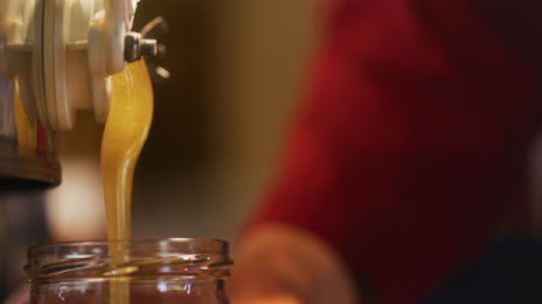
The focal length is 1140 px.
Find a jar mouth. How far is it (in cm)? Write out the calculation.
Position in the image: (132, 261)
Edges: (25, 265), (227, 257)
Size in the image = sqrt((227 - 25)^2 + (265 - 257)^2) = 202 px
Actual size ≈ 7.0 cm
Depth = focal length * actual size / size in the image = 1140 * 7.0 / 202 = 39.5 cm
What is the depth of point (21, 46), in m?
0.378
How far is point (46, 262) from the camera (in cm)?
40.0
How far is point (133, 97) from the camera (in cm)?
40.8
